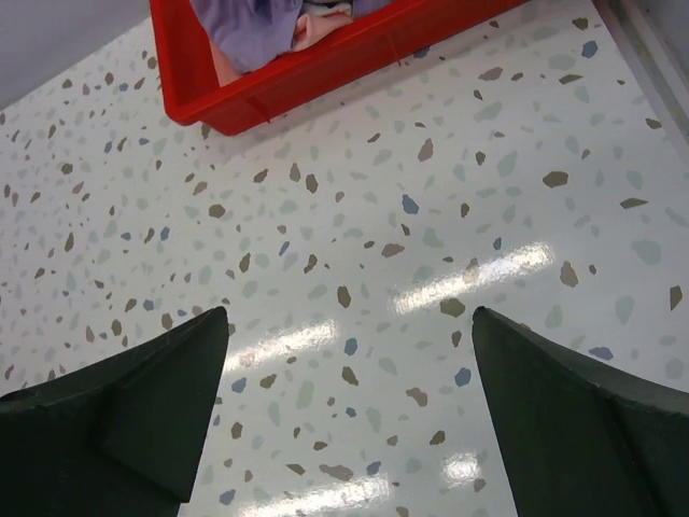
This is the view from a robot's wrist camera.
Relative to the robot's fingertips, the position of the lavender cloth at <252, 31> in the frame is higher.
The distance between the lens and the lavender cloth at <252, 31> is 0.406 m.
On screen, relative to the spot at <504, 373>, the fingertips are higher.
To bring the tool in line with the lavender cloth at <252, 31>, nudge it left.
